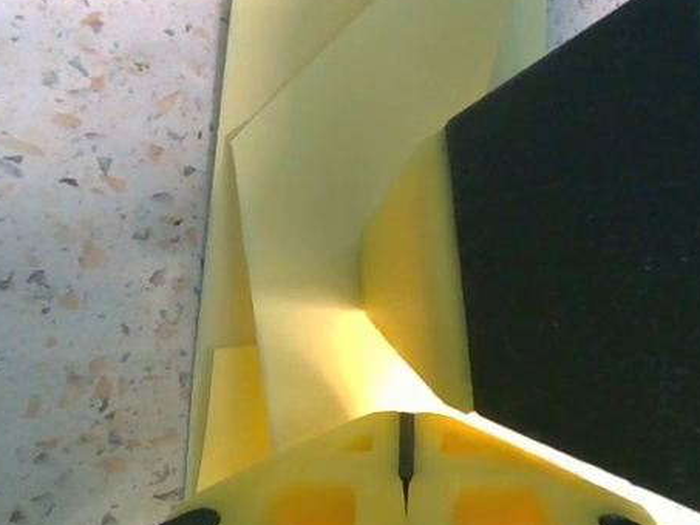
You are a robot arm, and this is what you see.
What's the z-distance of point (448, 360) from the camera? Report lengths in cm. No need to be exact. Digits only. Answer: 7
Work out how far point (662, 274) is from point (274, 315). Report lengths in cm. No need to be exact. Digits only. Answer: 7
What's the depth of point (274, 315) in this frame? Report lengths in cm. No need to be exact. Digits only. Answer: 11
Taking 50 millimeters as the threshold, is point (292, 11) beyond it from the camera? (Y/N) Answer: Y
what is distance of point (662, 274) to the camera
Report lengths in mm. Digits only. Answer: 58
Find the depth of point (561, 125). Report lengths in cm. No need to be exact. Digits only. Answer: 6
